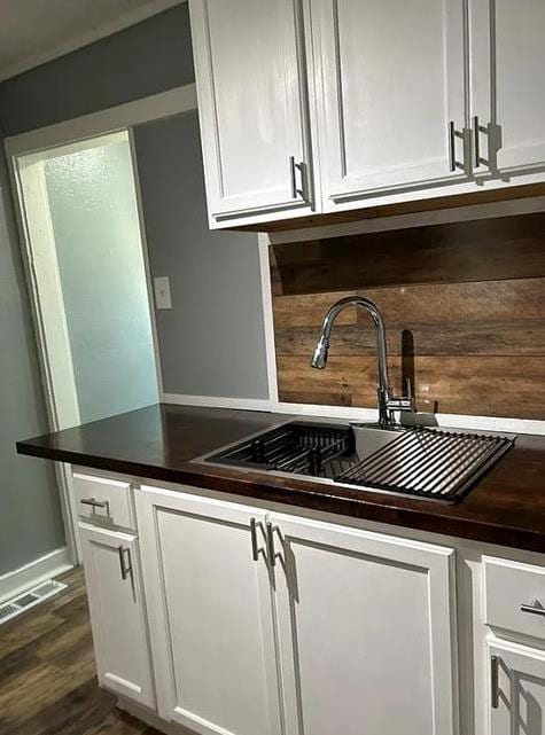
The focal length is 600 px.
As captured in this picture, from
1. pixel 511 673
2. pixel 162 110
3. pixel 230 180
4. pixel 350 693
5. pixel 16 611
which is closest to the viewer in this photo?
pixel 511 673

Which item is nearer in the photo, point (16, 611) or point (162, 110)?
point (162, 110)

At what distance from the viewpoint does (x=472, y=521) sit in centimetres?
109

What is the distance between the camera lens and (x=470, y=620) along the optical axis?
119cm

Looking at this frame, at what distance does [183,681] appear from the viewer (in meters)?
1.72

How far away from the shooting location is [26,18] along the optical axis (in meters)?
2.11

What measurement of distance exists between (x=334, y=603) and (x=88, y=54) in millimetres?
2161

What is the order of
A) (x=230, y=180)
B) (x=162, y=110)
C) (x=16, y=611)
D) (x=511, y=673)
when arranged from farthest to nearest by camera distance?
(x=16, y=611), (x=162, y=110), (x=230, y=180), (x=511, y=673)

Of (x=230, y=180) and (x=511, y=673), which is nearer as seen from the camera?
(x=511, y=673)

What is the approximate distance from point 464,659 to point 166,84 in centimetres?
198

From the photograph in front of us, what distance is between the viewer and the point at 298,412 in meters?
2.00

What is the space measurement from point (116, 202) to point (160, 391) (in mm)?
1330

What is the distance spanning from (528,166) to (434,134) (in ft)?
0.70

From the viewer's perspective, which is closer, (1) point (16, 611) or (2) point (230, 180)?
(2) point (230, 180)

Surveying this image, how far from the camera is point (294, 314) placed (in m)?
1.96

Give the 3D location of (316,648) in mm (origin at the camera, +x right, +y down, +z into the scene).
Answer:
(102, 658, 1410)

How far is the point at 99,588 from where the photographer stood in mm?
1890

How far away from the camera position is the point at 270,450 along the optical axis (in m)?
1.75

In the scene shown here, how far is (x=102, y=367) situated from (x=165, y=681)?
177cm

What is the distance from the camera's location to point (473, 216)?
5.20 feet

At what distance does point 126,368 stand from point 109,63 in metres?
1.56

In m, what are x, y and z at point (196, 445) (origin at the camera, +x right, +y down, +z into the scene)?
(-0.22, 0.22, 1.73)

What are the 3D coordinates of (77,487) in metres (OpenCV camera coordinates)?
(-0.60, 0.37, 1.86)
